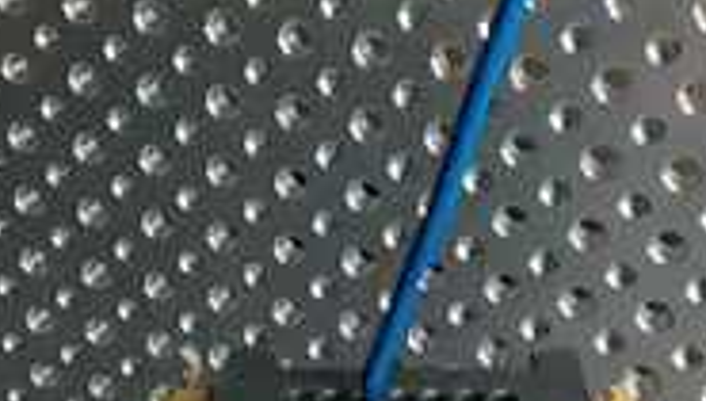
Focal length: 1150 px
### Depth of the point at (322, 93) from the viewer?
29.8 cm

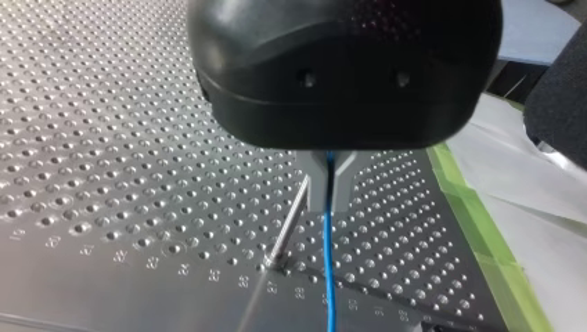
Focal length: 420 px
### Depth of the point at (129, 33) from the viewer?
52.7 cm

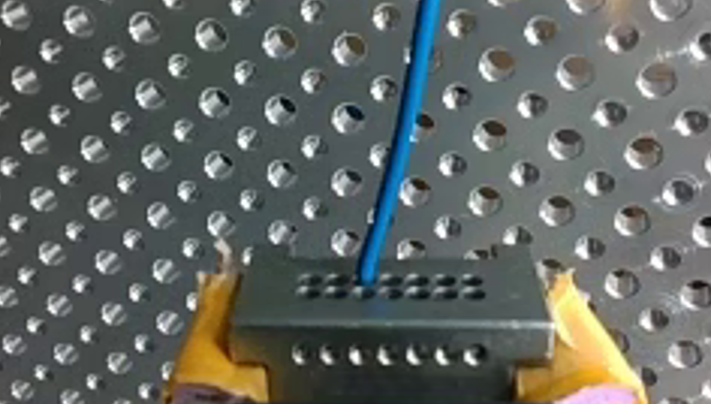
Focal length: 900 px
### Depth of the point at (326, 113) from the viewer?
25.5 cm

